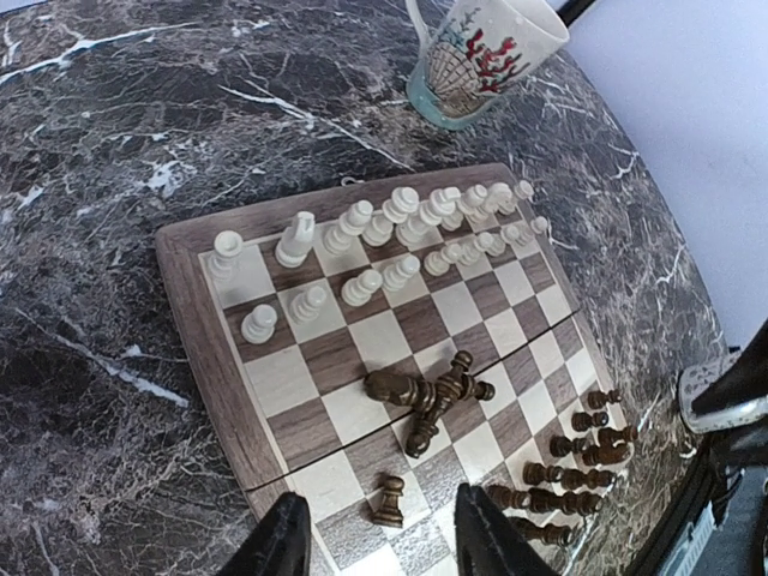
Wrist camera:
- Would the hand remain short of the board seen at <297, 423> following a 40 mm forward move along its axis? Yes or no?
- Yes
- Would the hand remain short of the mug seen at <489, 42> following a 130 mm forward move along its axis? Yes or no?
- Yes
- Would the hand remain short of the dark pawn seen at <582, 420> following a 200 mm forward move along its axis? Yes or no?
- No
- What lateral and vertical jog brings the TCP onto the line toward the mug seen at <489, 42> in millimeters?
- Right 83 mm, up 150 mm
- Which direction, left or right, aligns the end effector with the board seen at <297, 423>?
- Left
- How far is the dark pawn seen at <582, 420> displaced sideways from the gripper fingers in millimeters?
- Right 152 mm
